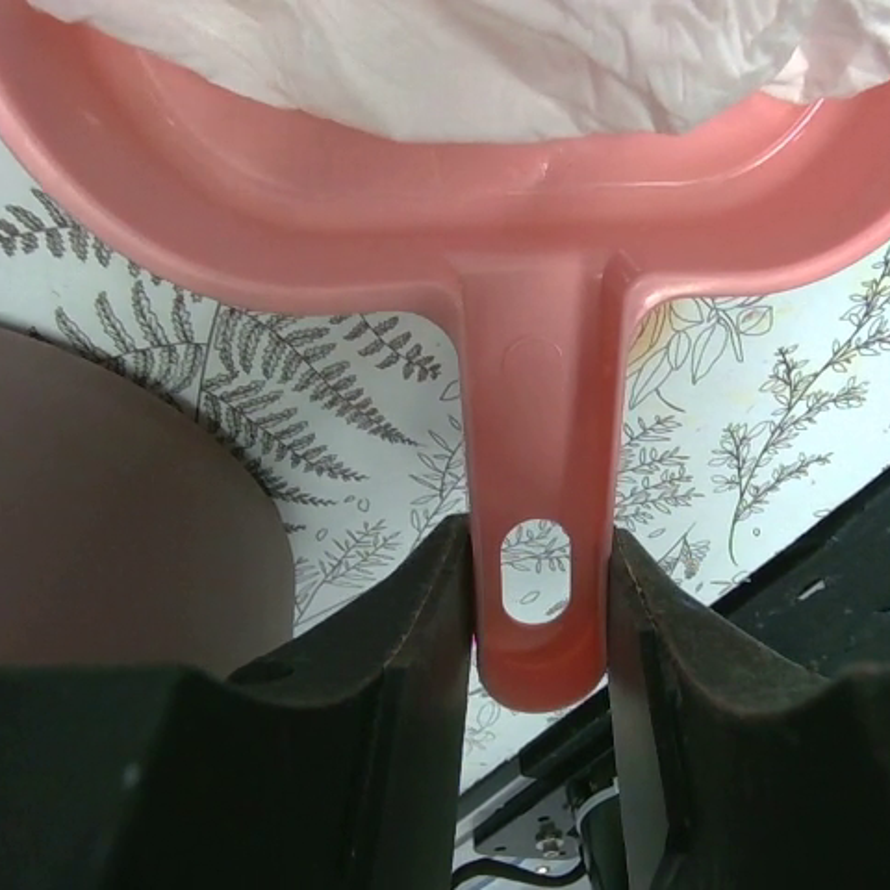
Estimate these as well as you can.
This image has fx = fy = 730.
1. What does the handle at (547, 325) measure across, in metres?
Just about 0.024 m.
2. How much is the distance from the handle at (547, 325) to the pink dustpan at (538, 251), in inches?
I get 0.4 in.
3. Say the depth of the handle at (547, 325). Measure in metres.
It's 0.111 m away.
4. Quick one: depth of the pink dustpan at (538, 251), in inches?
Looks like 4.3 in.
